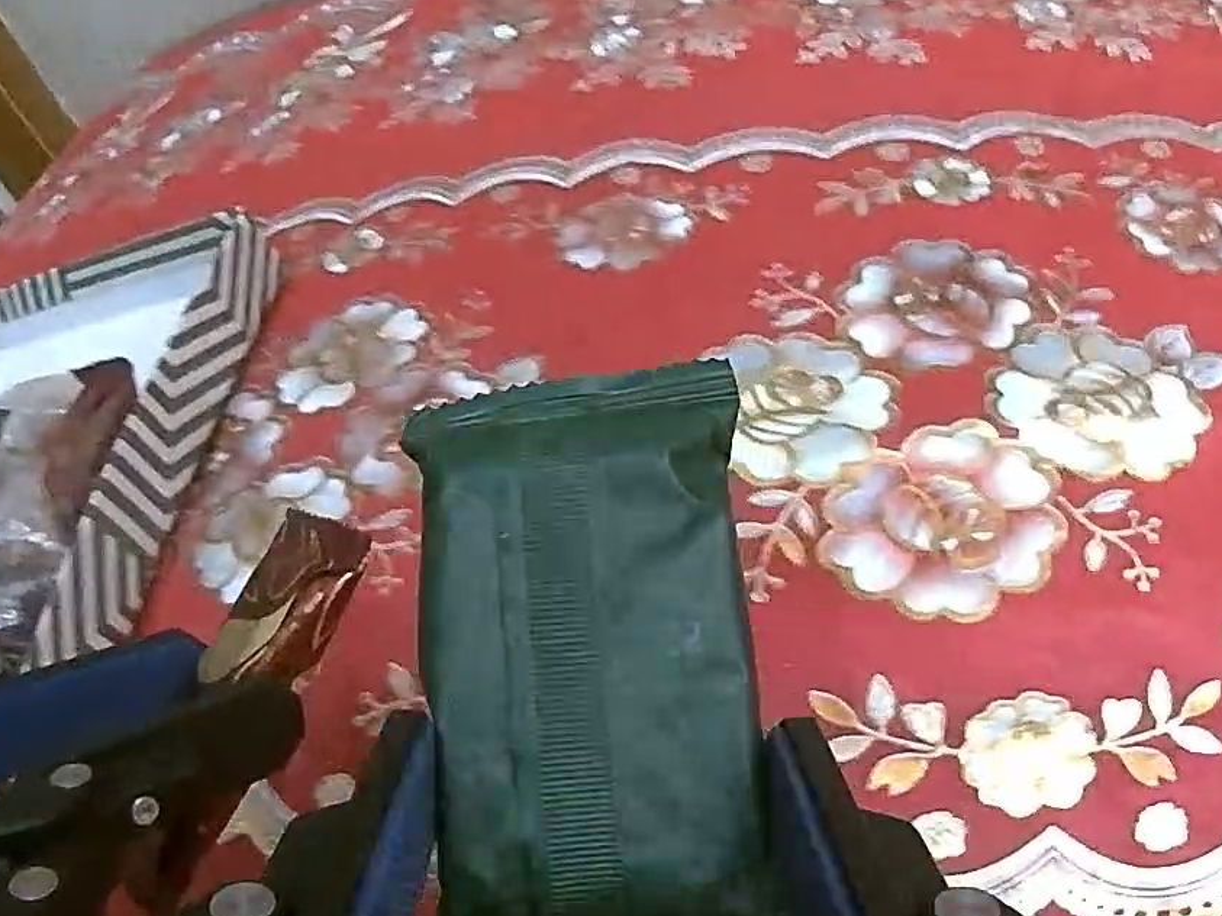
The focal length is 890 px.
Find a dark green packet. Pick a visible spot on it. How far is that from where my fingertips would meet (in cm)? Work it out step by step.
Where the fingertips would meet: pixel (606, 775), depth ~ 12.9 cm
Dark green packet: pixel (582, 605), depth ~ 12.2 cm
Forward = object depth - fingertip depth = 12.2 - 12.9 = -0.7 cm
Right of the fingertips ~ -0.3 cm
Down from the fingertips ~ -2.6 cm
Distance = sqrt(forward**2 + right**2 + down**2) = sqrt((-0.7)**2 + (-0.3)**2 + (-2.6)**2) = 2.7 cm
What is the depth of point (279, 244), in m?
0.371
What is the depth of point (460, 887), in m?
0.110
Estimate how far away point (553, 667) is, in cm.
11.9
